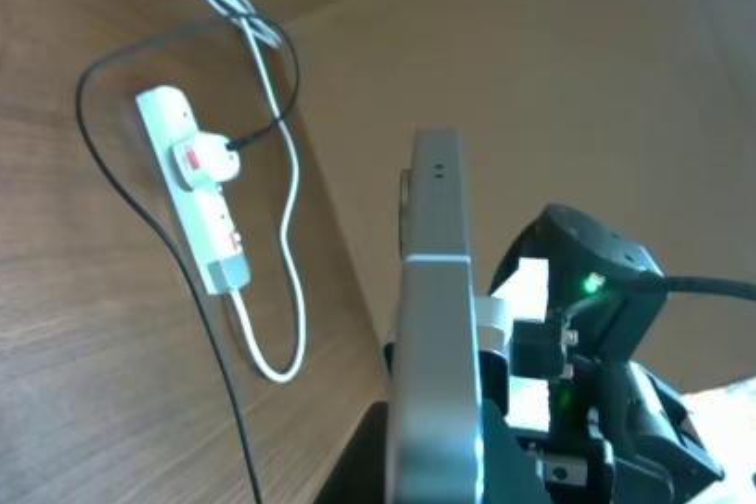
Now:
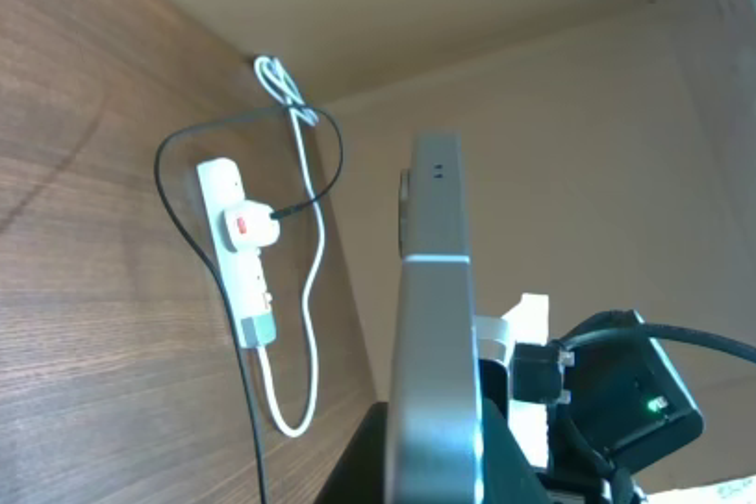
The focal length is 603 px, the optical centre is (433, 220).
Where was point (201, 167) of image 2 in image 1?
[140, 98]
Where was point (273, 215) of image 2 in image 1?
[229, 146]
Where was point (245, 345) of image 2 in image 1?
[215, 291]
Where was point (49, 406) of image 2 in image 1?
out of view
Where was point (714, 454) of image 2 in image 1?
[721, 354]
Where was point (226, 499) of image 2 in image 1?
[209, 458]
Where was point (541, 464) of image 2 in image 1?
[543, 428]
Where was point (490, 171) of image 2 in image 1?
[472, 80]
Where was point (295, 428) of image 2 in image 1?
[284, 373]
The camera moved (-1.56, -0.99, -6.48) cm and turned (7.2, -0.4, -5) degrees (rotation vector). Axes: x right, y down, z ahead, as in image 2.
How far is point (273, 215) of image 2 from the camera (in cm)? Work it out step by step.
Same point in image 1: (229, 146)
Lens distortion: small
Without the rotation = (229, 146) rotated by (-7.2, 0.4, 5) degrees = (239, 205)
Disparity in x = 239 - 273 = -34 px
Pixels from centre = 239 - 433 = -194 px
Depth = (focal length · move right - pixels from centre · move ahead) / disparity = (603 · (-1.56) - (-194) · (-6.48)) / (-34) = (-940.68 - 1257.12) / (-34) = -2197.8 / (-34) = 64.6 cm
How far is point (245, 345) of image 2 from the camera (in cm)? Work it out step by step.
Same point in image 1: (215, 291)
Lens distortion: small
Without the rotation = (215, 291) rotated by (-7.2, 0.4, 5) degrees = (206, 349)
Disparity in x = 206 - 245 = -39 px
Pixels from centre = 206 - 433 = -227 px
Depth = (focal length · move right - pixels from centre · move ahead) / disparity = (603 · (-1.56) - (-227) · (-6.48)) / (-39) = (-940.68 - 1470.96) / (-39) = -2411.64 / (-39) = 61.8 cm
